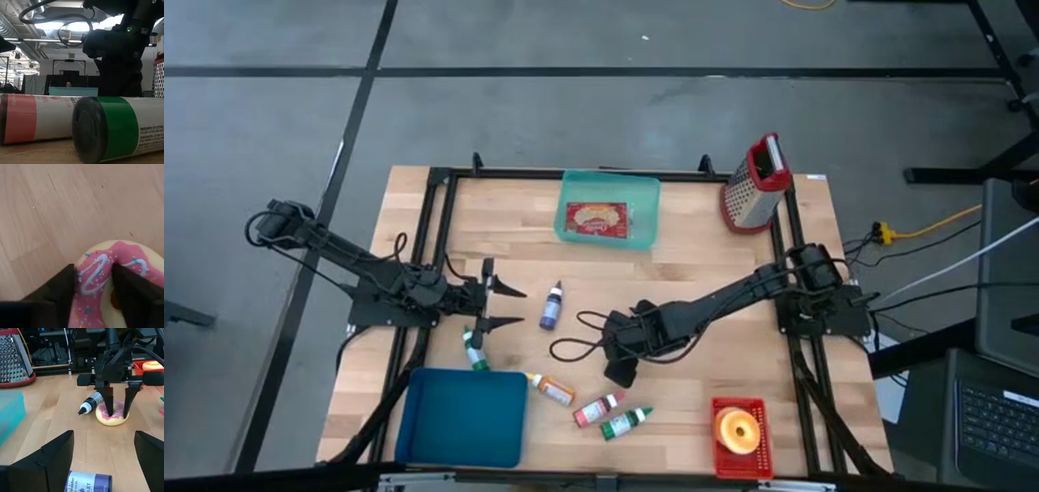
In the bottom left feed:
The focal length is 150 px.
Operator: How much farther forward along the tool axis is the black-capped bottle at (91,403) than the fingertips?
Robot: 11.1 in
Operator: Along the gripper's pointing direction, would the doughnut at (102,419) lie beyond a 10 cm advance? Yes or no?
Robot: yes
